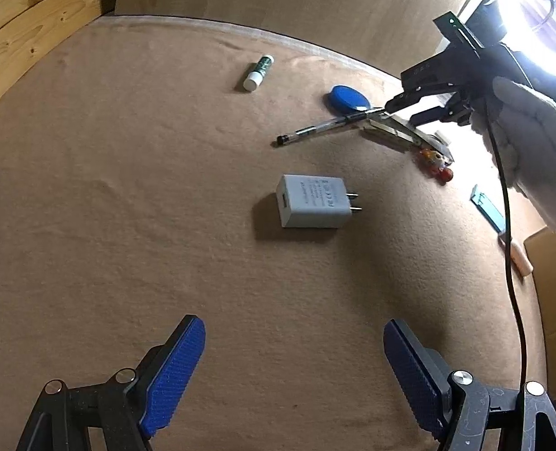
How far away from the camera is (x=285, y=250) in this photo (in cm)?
19.0

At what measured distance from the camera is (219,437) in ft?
0.39

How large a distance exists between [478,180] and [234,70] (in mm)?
360

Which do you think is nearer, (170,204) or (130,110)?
(170,204)

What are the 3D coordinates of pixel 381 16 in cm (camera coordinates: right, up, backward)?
(15.5, 33.7, -32.7)

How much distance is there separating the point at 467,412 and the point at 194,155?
8.78 inches

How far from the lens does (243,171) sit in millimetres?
212

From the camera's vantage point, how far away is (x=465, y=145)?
0.36 meters

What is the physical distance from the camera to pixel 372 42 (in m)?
0.36

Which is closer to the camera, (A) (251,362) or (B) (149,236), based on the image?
(A) (251,362)

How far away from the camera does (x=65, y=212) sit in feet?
0.52

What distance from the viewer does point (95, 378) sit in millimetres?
117

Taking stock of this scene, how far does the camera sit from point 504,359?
0.628ft

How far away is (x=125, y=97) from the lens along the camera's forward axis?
0.22 m

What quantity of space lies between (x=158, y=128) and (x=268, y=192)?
11.3 centimetres

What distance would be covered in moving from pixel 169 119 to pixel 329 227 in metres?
0.17

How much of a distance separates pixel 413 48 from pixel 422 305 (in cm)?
41.6

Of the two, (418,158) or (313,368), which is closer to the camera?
(313,368)

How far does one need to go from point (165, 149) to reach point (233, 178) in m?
0.06

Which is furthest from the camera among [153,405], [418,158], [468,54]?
[418,158]

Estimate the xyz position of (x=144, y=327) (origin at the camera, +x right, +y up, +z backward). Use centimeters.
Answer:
(-7.9, -5.8, -14.1)

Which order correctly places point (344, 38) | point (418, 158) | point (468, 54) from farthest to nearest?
1. point (344, 38)
2. point (418, 158)
3. point (468, 54)

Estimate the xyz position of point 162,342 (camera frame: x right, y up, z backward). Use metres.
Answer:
(-0.067, -0.066, -0.140)
